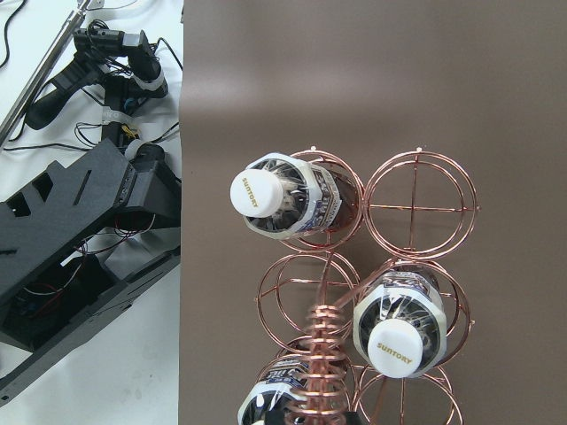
The camera depth at the spot at column 552, row 12 is 17.2 inches.
From the viewpoint of this photo, the spot at column 396, row 330 is 10.4 inches away.
The straight-line distance between the spot at column 552, row 12 and the spot at column 396, row 330 is 15.7 inches.
Along the camera's viewing axis, the spot at column 148, row 274 is 19.2 inches out.
